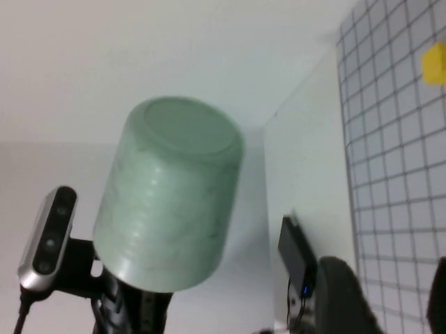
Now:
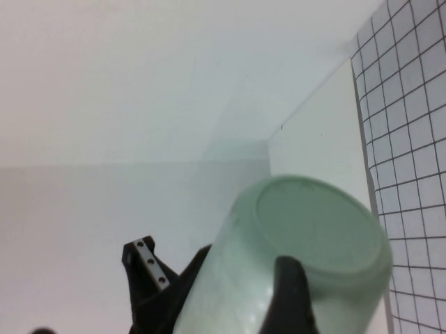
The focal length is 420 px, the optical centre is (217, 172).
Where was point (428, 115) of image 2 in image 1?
[394, 96]
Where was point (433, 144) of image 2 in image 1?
[398, 122]
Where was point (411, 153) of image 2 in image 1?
[379, 131]
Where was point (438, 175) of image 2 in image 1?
[401, 148]
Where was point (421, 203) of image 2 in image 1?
[385, 176]
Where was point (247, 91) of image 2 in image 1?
[241, 76]
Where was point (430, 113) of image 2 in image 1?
[396, 94]
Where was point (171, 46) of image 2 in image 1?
[169, 29]
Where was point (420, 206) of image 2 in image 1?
[384, 179]
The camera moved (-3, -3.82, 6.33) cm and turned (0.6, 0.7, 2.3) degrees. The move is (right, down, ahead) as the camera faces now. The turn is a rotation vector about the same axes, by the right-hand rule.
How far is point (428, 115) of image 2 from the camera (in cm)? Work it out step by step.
Match in image 1: (394, 96)
Lens distortion: small
Without the rotation = (394, 96) rotated by (-0.6, -0.7, -2.3) degrees = (385, 94)
Parallax in x = 385 - 428 = -43 px
Pixels from centre = 385 - 217 = 168 px
Depth = (focal length × move right - pixels from centre × move ahead) / parallax = (420 × (-3) - 168 × 6.33) / (-43) = (-1260 - 1063.44) / (-43) = -2323.44 / (-43) = 54.0 cm
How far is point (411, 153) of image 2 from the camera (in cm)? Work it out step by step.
Match in image 1: (379, 131)
Lens distortion: small
Without the rotation = (379, 131) rotated by (-0.6, -0.7, -2.3) degrees = (371, 129)
Parallax in x = 371 - 411 = -40 px
Pixels from centre = 371 - 217 = 154 px
Depth = (focal length × move right - pixels from centre × move ahead) / parallax = (420 × (-3) - 154 × 6.33) / (-40) = (-1260 - 974.82) / (-40) = -2234.82 / (-40) = 55.9 cm
